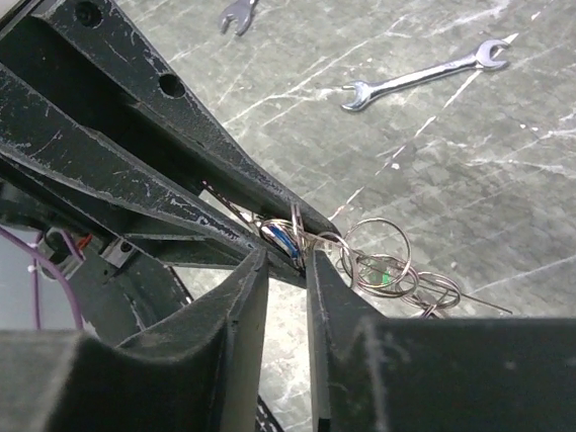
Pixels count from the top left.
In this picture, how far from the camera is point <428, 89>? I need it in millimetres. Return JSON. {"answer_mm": 440}
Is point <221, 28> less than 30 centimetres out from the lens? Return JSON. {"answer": false}
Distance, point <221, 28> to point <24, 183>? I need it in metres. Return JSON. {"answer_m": 0.463}
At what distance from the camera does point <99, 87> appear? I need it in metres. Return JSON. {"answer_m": 0.156}
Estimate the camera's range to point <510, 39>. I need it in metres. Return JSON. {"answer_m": 0.419}
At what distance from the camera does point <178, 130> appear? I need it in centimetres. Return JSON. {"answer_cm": 15.3}
